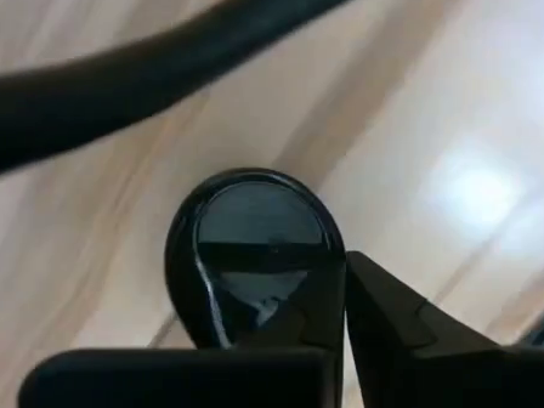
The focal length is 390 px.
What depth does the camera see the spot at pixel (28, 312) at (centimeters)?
12.1 cm.

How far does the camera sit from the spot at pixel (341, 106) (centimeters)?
10.7 cm.

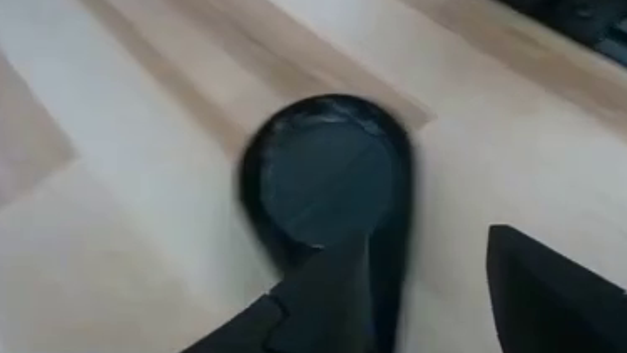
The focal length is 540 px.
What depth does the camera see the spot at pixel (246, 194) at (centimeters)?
15.6 cm.

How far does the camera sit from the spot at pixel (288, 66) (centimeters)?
19.1 cm.

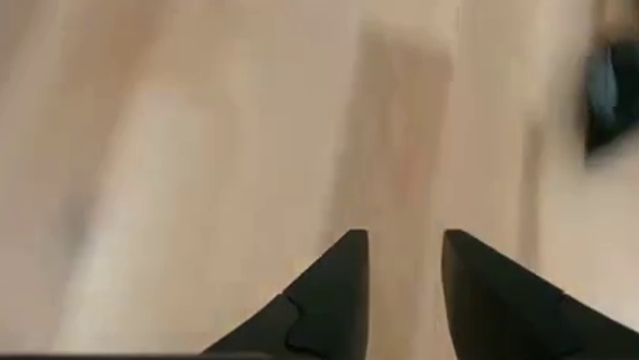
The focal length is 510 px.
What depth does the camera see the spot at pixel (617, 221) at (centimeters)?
24.2 cm.

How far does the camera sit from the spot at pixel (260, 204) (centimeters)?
21.4 cm.

